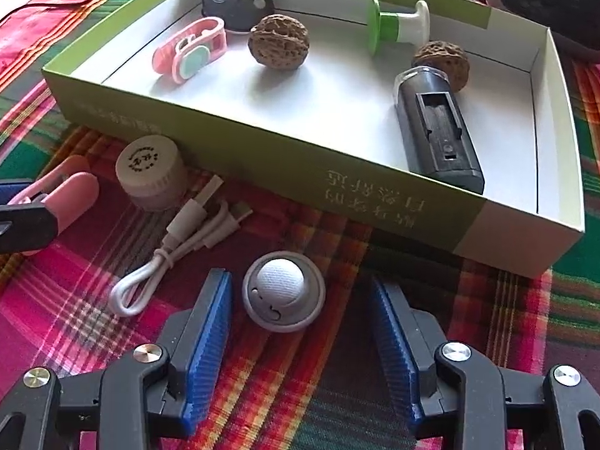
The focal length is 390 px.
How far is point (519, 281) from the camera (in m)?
0.124
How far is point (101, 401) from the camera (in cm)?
6.0
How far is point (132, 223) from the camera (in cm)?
14.6
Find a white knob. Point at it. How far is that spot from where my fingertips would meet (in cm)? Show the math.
Where the fingertips would meet: at (300, 289), depth: about 12.9 cm
White knob: at (283, 292), depth: about 10.1 cm
Forward = object depth - fingertip depth = 10.1 - 12.9 = -2.8 cm
Right of the fingertips: about -0.5 cm
Down from the fingertips: about -0.7 cm
Distance = sqrt(forward^2 + right^2 + down^2) = sqrt((-2.8)^2 + (-0.5)^2 + (-0.7)^2) = 2.9 cm
